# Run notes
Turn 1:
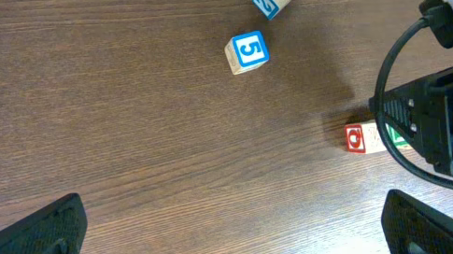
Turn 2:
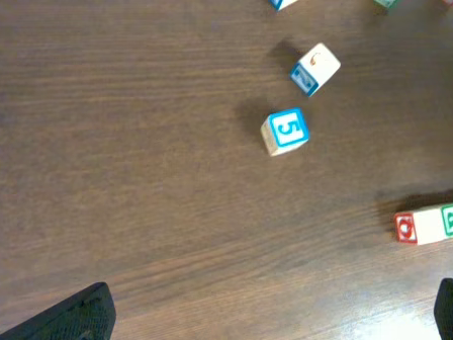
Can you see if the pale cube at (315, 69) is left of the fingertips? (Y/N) N.
